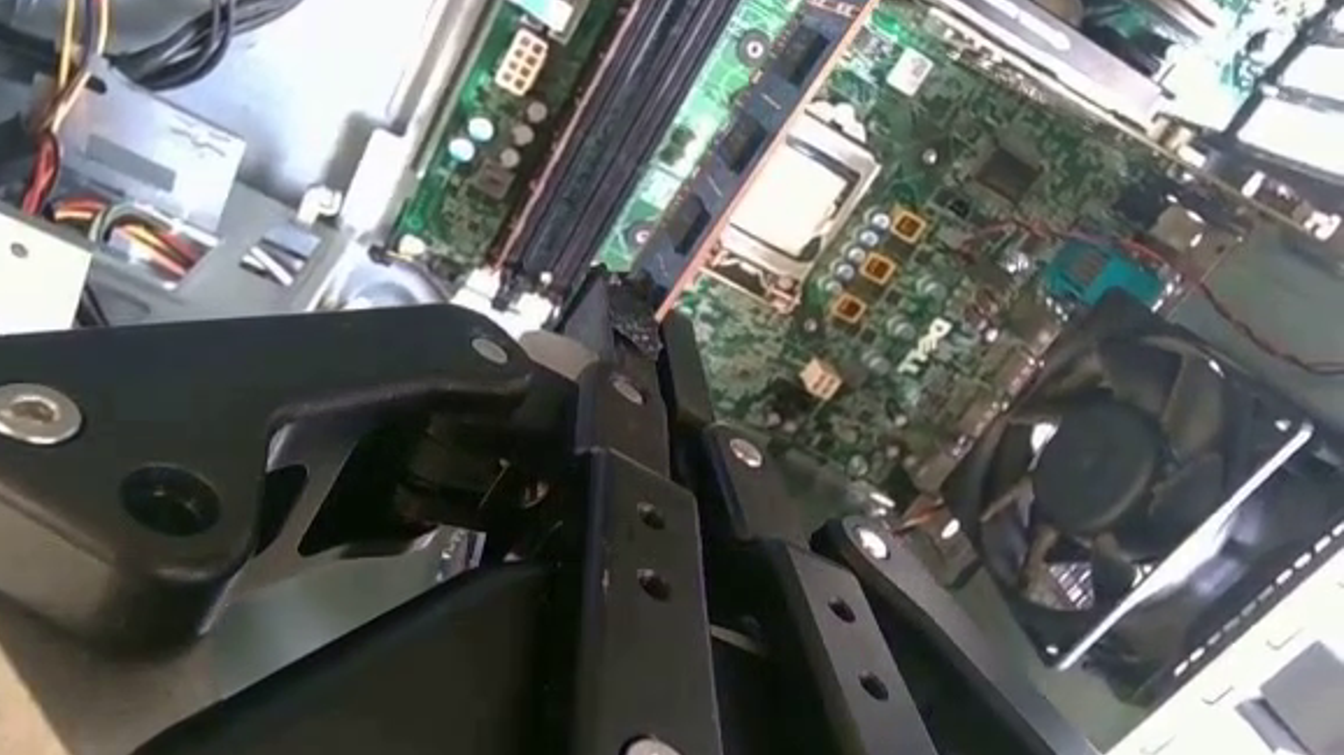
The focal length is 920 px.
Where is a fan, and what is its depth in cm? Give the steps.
Position in the image: (1124, 489)
Edges: (1014, 612), (1248, 379)
Apparent size = √((1248 - 1014)² + (612 - 379)²) = 330 px
Physical size ≈ 9.2 cm
Depth = focal length · physical size / apparent size = 920 · 9.2 / 330 = 25.6 cm
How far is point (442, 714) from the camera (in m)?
0.068
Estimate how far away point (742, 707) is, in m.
0.083
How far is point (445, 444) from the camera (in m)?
0.108
